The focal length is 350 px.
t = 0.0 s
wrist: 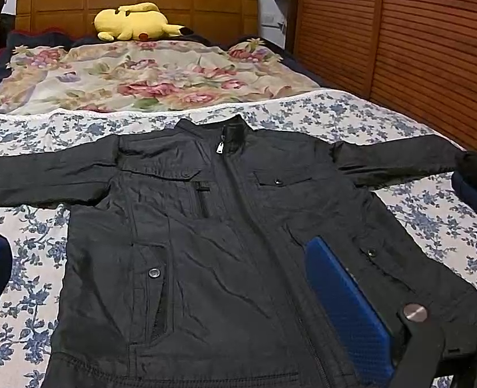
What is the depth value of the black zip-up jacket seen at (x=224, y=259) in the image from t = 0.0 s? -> 16.8 inches.
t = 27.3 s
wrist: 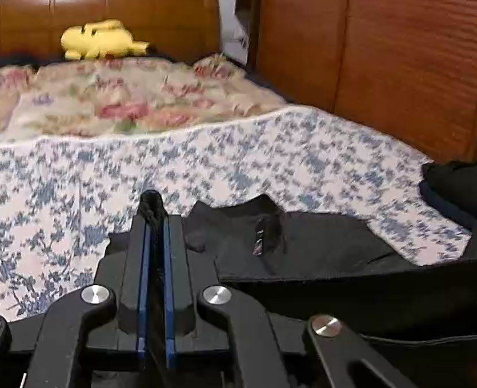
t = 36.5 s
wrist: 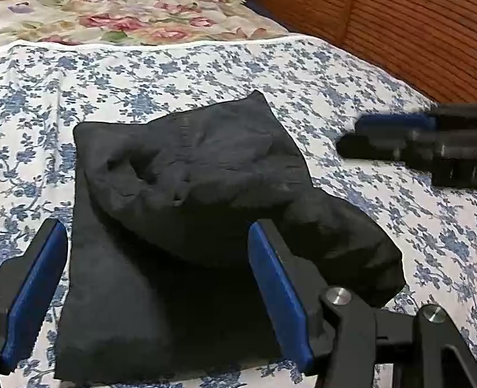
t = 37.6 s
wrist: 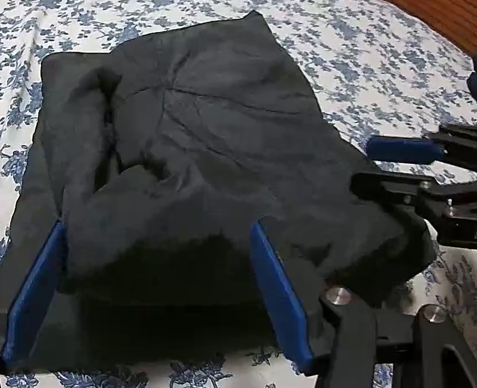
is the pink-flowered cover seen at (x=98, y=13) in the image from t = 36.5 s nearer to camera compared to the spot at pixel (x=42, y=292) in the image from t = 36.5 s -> No.
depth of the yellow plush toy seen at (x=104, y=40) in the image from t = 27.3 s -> 61.2 inches.
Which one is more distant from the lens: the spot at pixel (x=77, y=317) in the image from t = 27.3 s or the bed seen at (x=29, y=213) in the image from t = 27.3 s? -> The bed seen at (x=29, y=213) in the image from t = 27.3 s.
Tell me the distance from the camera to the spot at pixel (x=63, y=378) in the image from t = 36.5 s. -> 7.4 inches.
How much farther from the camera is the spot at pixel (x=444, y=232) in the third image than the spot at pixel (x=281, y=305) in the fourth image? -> 14.2 inches.
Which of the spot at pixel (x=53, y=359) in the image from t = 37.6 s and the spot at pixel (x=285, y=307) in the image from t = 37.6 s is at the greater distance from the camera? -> The spot at pixel (x=53, y=359) in the image from t = 37.6 s.
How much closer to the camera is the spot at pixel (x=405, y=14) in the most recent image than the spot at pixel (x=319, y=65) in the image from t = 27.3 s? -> 26.1 inches.
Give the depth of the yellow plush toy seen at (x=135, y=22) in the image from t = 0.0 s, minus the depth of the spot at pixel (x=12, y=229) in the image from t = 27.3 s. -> 41.7 inches.
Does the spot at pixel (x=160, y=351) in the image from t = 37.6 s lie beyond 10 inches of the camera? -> No.
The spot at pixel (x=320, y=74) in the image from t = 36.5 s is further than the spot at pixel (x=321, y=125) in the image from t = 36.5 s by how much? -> 7.2 inches.
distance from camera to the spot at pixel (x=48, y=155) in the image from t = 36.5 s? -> 14.3 inches.
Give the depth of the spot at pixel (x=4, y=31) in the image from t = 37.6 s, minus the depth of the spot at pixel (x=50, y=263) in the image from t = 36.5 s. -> 11.8 inches.
